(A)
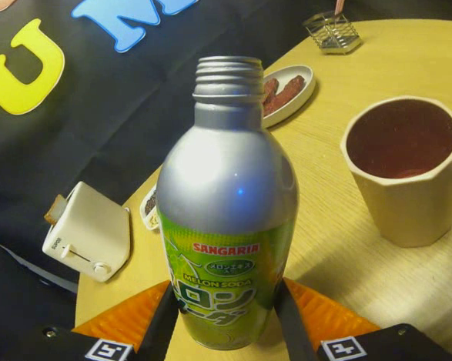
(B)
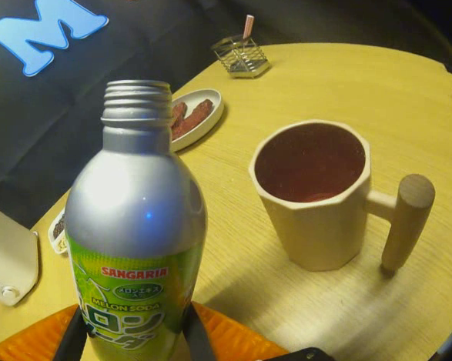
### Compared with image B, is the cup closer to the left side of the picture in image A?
No

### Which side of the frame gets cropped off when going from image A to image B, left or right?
Left

